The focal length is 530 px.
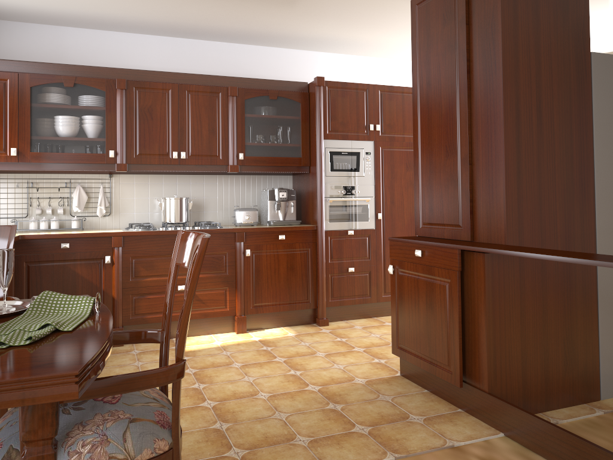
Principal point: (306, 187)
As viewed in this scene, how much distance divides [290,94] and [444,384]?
8.69ft

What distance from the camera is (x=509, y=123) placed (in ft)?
8.12

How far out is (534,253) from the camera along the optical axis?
6.75 feet

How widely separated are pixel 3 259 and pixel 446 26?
7.81ft

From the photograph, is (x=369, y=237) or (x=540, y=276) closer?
(x=540, y=276)

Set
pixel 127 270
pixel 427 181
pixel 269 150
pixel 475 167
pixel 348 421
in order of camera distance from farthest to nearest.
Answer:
pixel 269 150 → pixel 127 270 → pixel 427 181 → pixel 475 167 → pixel 348 421

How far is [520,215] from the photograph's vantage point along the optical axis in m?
2.48

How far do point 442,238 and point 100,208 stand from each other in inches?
108

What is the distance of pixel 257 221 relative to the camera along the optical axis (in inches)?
175

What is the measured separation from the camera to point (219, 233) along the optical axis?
4079mm

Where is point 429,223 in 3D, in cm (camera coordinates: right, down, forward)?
(69, 20, 299)

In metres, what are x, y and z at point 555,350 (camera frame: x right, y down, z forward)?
(1.19, 0.78, 2.54)

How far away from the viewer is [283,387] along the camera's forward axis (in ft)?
9.44

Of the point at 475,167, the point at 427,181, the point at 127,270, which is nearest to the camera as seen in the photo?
the point at 475,167

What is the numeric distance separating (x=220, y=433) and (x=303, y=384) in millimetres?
708

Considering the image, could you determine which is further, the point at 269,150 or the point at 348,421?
the point at 269,150

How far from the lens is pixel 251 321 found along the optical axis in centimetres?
417

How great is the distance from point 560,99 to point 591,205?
1.83 feet

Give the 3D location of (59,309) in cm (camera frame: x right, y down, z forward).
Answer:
(-56, 28, 121)

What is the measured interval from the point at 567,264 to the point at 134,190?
10.8 feet

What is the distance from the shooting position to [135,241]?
3.85 m

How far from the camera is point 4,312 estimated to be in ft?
4.10

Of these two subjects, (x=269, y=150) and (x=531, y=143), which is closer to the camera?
(x=531, y=143)
